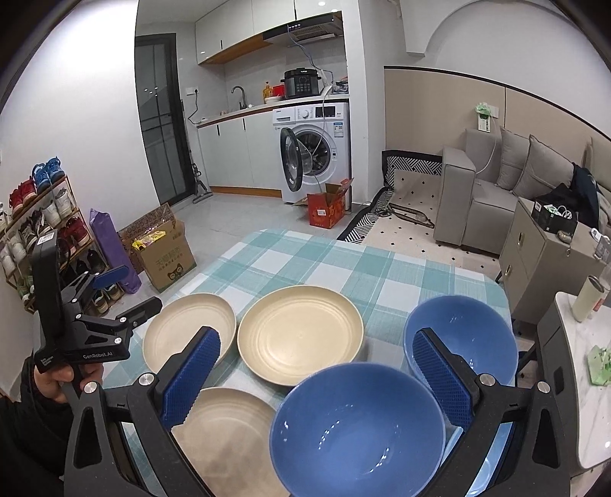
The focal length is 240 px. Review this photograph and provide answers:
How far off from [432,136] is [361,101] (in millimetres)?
740

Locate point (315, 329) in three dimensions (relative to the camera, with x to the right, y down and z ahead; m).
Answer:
(-0.002, 0.109, 0.381)

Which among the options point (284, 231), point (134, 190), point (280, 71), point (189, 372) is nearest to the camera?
point (189, 372)

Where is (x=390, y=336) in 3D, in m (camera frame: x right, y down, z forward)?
(0.121, 0.117, 0.356)

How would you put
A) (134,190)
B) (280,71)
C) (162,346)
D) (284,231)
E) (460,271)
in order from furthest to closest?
1. (280,71)
2. (134,190)
3. (284,231)
4. (460,271)
5. (162,346)

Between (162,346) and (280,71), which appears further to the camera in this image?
(280,71)

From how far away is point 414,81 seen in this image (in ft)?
4.429

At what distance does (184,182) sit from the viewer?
2270 mm

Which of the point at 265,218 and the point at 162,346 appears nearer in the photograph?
the point at 162,346

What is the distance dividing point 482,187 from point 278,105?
5.403ft

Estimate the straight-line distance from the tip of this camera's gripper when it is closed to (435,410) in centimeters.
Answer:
17.0

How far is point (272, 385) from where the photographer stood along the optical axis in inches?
11.89

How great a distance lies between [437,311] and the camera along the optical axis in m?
0.302

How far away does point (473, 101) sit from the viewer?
1191mm

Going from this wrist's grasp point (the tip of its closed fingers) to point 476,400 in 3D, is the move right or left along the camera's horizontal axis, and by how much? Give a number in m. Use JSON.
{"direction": "right", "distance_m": 0.053}

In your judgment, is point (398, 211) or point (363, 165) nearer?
point (363, 165)

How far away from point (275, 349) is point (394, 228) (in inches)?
54.31

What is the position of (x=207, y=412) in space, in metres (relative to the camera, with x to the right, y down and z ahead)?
(-0.154, 0.208, 0.255)

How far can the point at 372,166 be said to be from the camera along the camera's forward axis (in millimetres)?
1622

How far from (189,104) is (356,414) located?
9.703ft

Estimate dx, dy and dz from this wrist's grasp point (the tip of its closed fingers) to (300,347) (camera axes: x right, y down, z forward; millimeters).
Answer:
(-26, 94, 225)

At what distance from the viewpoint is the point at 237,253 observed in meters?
0.590

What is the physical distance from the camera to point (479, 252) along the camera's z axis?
4.106 ft

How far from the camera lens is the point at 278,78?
1.868 meters

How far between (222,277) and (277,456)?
16.72 inches

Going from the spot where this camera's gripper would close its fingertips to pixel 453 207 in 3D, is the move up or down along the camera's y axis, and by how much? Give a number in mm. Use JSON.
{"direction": "up", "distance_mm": 366}

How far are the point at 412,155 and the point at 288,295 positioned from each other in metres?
1.870
